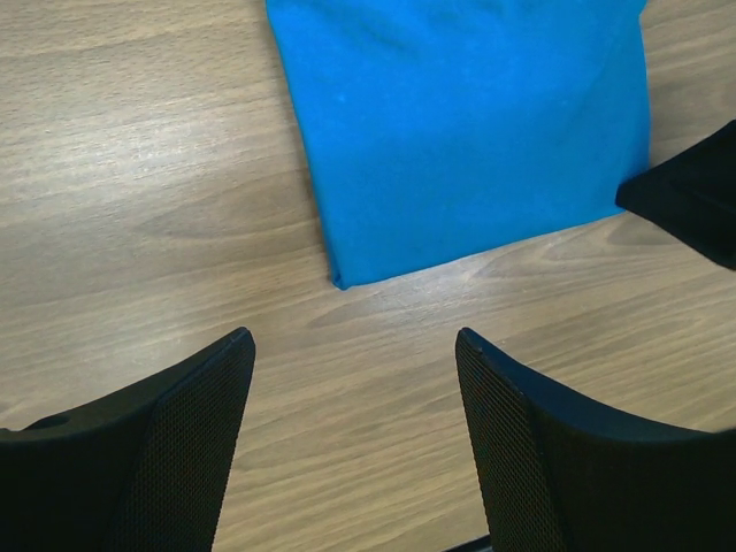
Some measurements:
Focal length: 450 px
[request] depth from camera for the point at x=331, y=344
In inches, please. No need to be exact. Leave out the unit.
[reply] 10
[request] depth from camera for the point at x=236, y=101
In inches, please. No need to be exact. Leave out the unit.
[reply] 8
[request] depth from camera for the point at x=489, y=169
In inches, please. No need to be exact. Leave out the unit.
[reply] 9
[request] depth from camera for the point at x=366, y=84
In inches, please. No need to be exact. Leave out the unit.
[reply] 8
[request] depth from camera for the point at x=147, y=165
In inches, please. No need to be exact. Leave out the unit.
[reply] 8
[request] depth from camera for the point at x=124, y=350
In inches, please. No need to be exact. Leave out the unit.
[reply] 9
